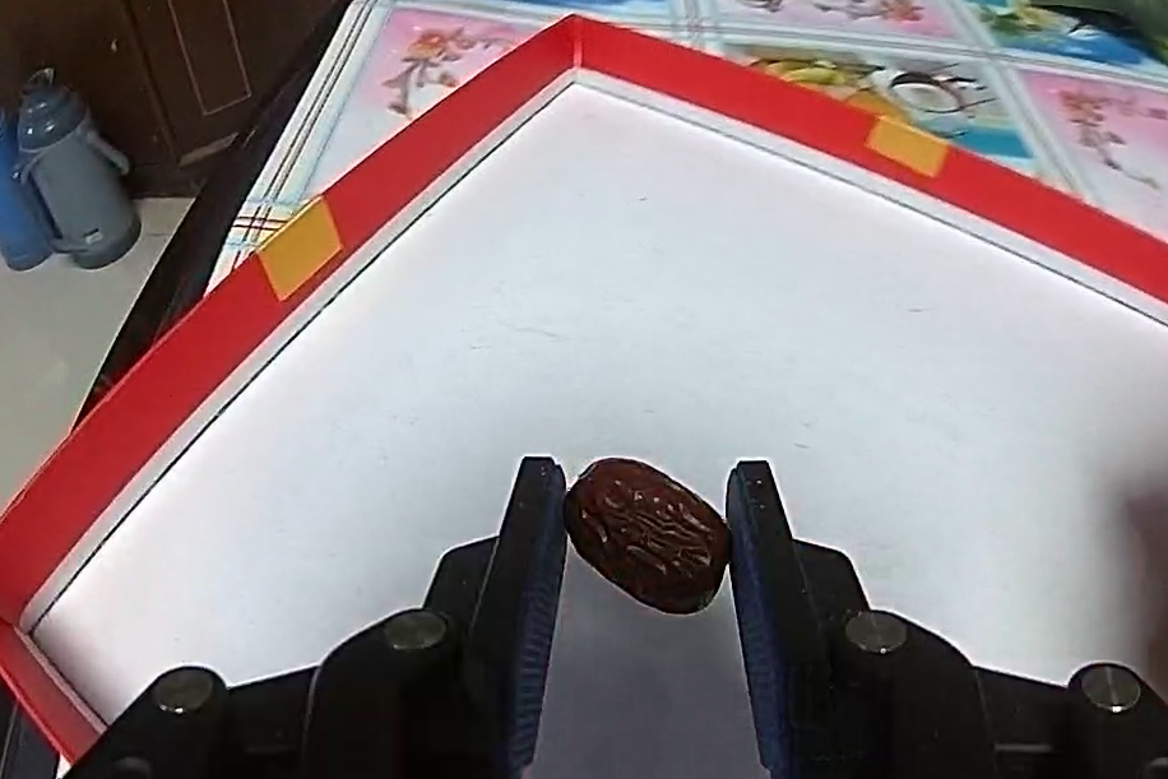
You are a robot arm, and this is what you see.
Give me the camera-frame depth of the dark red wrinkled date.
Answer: 106 mm
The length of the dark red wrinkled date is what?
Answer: 25 mm
